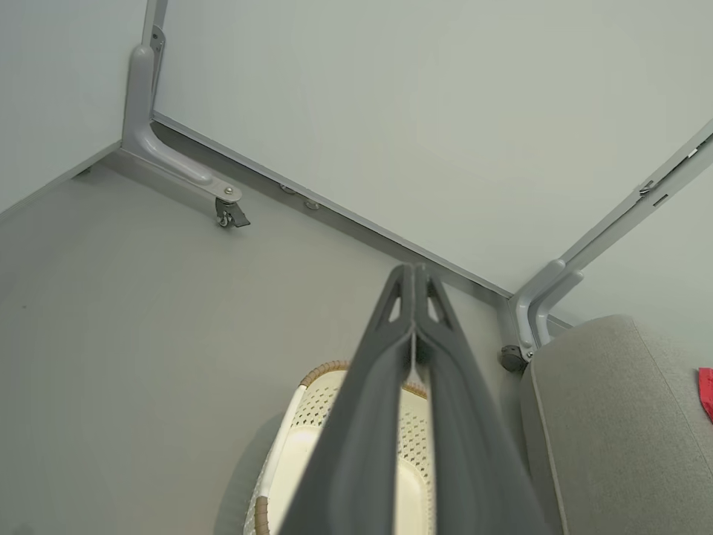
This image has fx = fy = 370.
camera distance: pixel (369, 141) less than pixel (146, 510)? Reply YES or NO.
NO

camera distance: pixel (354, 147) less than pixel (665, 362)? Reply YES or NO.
NO

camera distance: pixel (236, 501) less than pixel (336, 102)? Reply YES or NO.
YES

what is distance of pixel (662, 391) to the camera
47.8 cm

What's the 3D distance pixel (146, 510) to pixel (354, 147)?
64.0 cm

